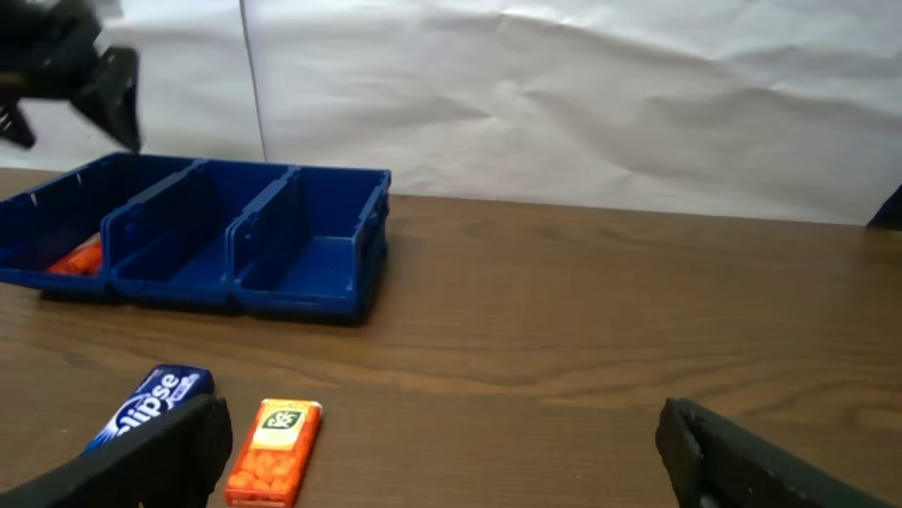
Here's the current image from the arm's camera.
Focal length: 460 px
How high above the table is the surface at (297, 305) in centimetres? 3 cm
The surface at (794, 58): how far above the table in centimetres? 20 cm
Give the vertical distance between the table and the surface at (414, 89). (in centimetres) 14 cm
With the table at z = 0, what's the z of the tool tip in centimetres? 17 cm
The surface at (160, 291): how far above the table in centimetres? 3 cm
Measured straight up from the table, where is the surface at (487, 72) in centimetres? 16 cm
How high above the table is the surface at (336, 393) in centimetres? 0 cm
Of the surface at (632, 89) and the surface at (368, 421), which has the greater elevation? the surface at (632, 89)
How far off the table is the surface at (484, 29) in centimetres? 21 cm
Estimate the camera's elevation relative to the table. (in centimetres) 25 cm
